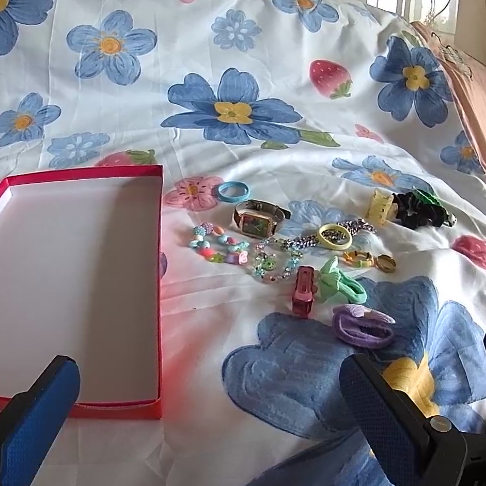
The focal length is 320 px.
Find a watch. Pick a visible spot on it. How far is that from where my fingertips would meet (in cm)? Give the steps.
Where the fingertips would meet: pixel (209, 349), depth: about 13.1 cm
Watch: pixel (257, 219), depth: about 33.4 cm
Forward = object depth - fingertip depth = 33.4 - 13.1 = 20.3 cm
Right of the fingertips: about 5.1 cm
Down from the fingertips: about -8.5 cm
Total distance = sqrt(forward^2 + right^2 + down^2) = sqrt(20.3^2 + 5.1^2 + (-8.5)^2) = 22.6 cm
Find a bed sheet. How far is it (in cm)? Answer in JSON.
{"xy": [306, 95], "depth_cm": 64.8}
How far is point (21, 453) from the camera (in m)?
0.061
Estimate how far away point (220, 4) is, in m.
0.525
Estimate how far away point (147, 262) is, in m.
0.280
